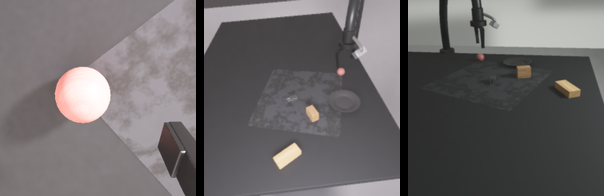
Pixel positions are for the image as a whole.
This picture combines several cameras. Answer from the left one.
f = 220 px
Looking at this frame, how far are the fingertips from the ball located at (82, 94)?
1.6 in.

